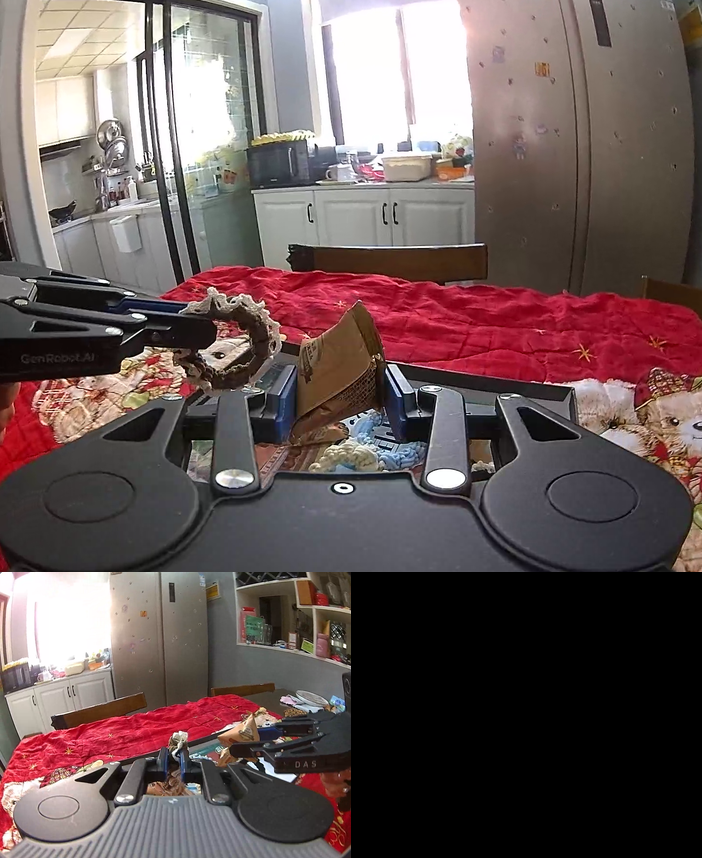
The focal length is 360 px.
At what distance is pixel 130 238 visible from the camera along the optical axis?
2574 millimetres

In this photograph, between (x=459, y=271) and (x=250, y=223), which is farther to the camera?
(x=250, y=223)

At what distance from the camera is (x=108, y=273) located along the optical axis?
3142 mm

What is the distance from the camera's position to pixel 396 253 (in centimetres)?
78.1

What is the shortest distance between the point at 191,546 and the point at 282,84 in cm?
265.3

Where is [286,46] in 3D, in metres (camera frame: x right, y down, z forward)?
(-0.437, -1.663, 2.091)

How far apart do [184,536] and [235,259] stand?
7.821 feet

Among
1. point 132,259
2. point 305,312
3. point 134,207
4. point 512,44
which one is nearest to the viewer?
point 305,312

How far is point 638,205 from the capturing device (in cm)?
97.9

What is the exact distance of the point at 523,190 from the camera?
118.2cm

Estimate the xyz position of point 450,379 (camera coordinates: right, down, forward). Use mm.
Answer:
(90, 85, 309)

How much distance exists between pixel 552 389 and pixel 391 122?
217.4 cm

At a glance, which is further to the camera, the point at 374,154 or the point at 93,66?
the point at 93,66

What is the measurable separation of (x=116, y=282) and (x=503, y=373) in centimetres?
374.8

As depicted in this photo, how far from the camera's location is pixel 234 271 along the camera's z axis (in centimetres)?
71.5

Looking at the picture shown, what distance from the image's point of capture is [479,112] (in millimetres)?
1145

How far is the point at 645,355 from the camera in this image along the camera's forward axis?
0.320m

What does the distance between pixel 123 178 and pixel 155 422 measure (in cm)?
418.2

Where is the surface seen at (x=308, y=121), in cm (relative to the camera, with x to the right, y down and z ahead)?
(-28.5, -110.8, 224.4)

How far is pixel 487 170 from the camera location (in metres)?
1.219

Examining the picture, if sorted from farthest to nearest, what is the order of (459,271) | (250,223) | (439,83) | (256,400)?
(250,223) > (439,83) > (459,271) > (256,400)

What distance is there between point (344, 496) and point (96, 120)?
4.410m
